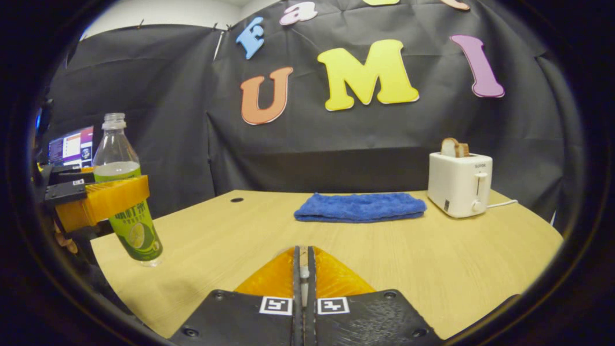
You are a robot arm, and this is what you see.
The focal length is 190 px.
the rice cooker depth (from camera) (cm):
can't see any rice cooker
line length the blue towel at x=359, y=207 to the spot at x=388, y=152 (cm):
23.9
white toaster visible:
1
